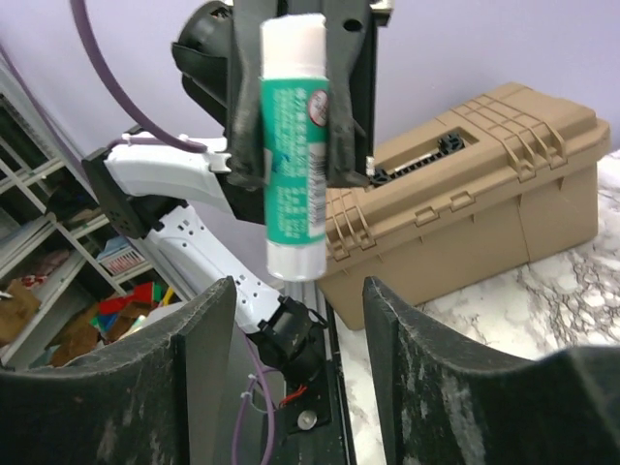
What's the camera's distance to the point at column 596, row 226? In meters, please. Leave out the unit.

0.551

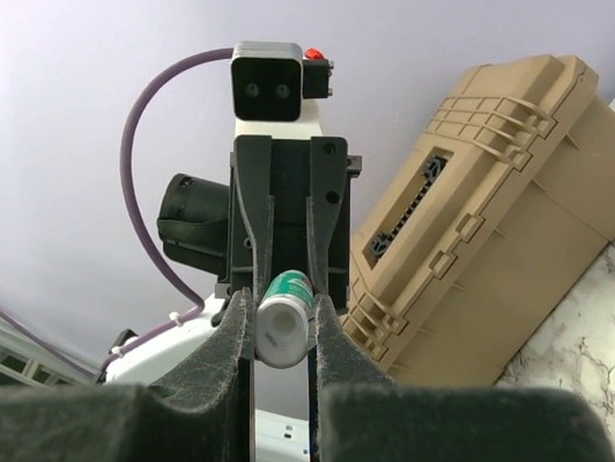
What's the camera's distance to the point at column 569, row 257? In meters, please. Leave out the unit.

0.528

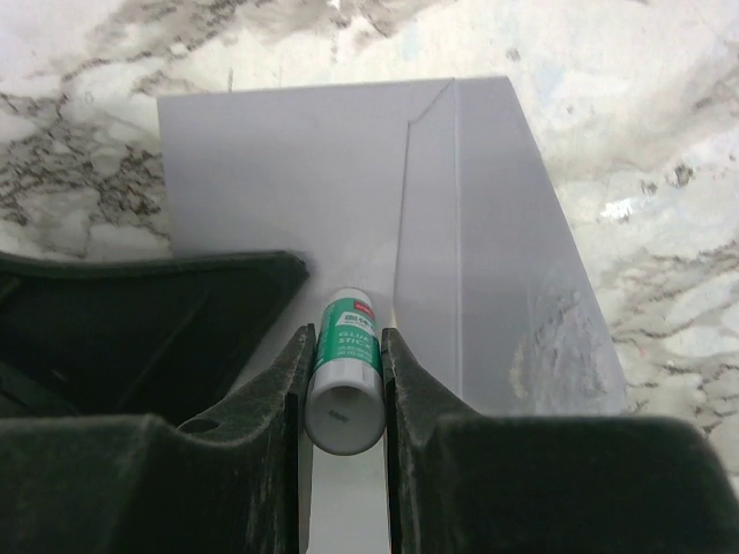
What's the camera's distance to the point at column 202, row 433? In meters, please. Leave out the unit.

0.070

